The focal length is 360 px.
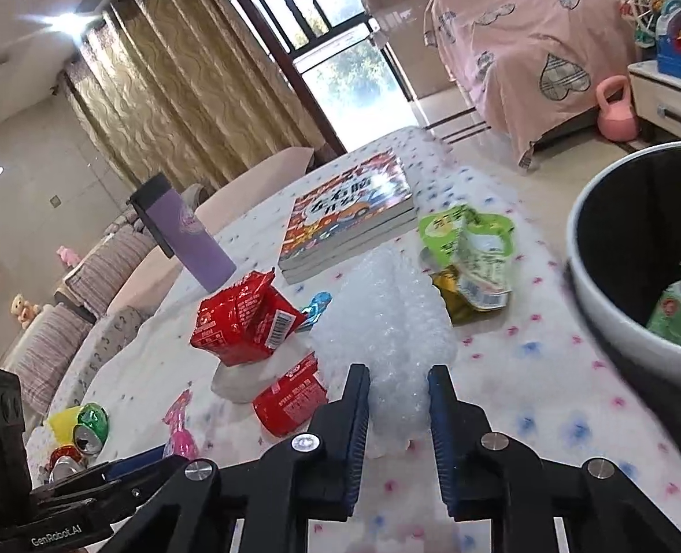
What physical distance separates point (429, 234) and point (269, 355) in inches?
6.17

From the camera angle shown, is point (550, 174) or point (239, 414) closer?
point (239, 414)

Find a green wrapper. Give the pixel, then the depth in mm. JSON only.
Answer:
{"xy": [469, 245], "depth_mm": 236}

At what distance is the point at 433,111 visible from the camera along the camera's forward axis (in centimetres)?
263.8

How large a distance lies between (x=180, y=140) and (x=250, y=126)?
0.568 meters

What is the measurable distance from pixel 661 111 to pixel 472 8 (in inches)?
41.34

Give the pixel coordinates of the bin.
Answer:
(607, 291)

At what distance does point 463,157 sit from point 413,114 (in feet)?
5.197

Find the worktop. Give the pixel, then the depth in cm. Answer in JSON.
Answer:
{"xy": [532, 366], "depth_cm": 16.2}

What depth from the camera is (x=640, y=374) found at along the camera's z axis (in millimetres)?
120

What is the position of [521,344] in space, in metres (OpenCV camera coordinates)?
(0.100, 0.038, 0.177)

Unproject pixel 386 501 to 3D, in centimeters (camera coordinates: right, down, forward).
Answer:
(2.0, 11.7, 15.7)

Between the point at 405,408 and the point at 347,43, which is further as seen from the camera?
the point at 347,43

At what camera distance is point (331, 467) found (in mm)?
73

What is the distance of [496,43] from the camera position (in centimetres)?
111.9

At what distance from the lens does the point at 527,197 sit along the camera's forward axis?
1.077 m

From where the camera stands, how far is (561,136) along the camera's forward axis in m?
1.172

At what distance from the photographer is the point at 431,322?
12.4 cm

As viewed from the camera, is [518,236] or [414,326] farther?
[518,236]

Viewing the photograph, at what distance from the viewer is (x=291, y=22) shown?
9.748 feet
